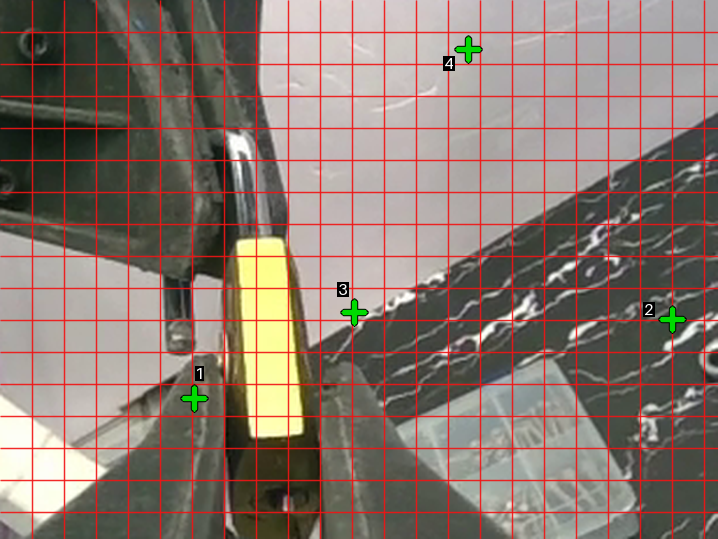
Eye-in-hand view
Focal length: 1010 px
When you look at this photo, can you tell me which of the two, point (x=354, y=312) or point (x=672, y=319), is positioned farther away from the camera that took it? Point (x=354, y=312).
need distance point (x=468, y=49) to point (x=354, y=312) About 10 inches.
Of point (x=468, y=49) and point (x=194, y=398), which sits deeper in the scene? Point (x=468, y=49).
